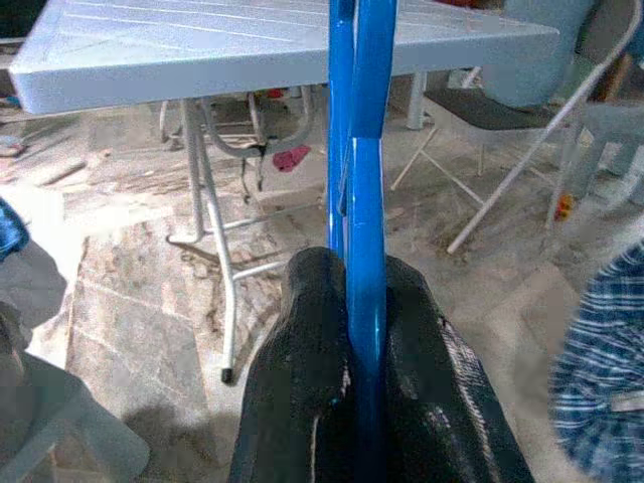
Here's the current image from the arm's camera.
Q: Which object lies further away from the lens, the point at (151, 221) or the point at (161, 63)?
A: the point at (151, 221)
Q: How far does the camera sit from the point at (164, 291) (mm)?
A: about 1175 millimeters
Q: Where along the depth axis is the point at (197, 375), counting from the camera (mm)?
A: about 970 millimeters
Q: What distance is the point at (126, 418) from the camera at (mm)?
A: about 888 millimeters
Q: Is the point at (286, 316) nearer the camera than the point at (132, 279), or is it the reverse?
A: the point at (286, 316)
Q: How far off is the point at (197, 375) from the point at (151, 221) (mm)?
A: about 680 millimeters
